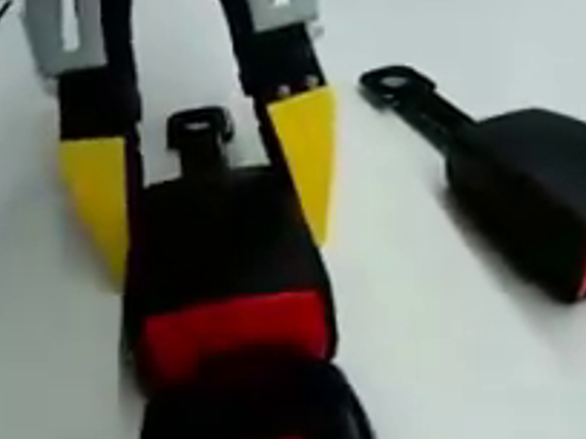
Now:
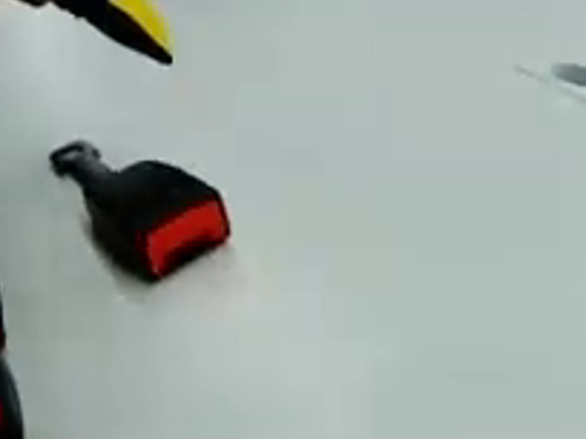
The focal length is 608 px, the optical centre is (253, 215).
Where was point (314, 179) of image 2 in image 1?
out of view
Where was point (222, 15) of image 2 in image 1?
out of view
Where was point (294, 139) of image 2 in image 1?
out of view
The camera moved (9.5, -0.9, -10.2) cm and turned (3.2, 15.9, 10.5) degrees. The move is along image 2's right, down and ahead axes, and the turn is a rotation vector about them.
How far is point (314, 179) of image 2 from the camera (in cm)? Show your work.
In image 1: out of view, so can't triangulate
Depth ≈ 33.4 cm
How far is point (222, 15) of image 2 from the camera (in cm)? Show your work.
In image 1: out of view, so can't triangulate
Depth ≈ 58.0 cm
